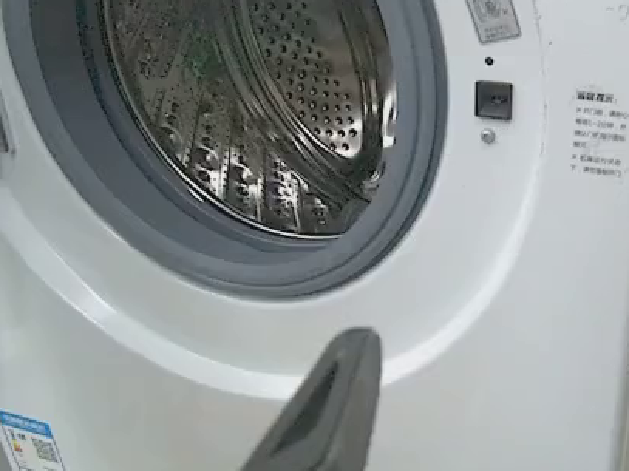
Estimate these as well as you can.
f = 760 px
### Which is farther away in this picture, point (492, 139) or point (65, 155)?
Point (65, 155)

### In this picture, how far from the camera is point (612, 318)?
438 mm

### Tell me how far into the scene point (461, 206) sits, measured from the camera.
487 mm

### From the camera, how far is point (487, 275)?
491 mm

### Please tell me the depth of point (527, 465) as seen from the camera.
516 mm

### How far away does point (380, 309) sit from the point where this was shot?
549 mm

